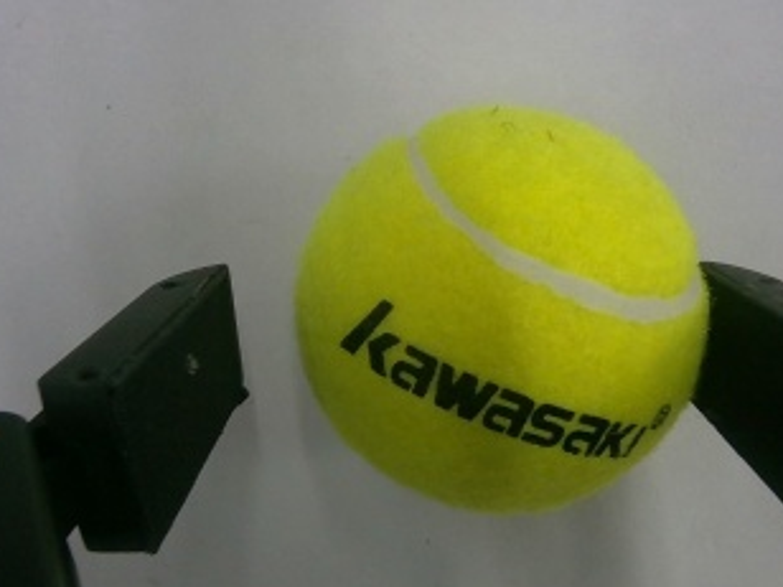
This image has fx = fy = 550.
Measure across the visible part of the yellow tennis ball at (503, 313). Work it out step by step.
Actual size ~ 5.2 cm
Edge pixels: (415, 136), (591, 489)
Size in pixels = sqrt((591 - 415)**2 + (489 - 136)**2) = 394 px
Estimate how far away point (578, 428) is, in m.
0.067
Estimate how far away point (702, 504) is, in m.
0.130
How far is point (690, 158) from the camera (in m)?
0.131
